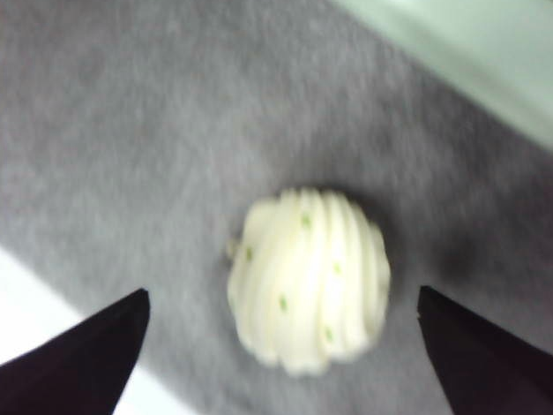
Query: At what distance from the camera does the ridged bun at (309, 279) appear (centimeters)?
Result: 11.2
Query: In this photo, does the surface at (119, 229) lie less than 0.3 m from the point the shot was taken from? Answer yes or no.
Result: Yes
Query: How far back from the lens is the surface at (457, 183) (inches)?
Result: 5.2
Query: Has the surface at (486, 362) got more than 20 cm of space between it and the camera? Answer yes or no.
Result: No
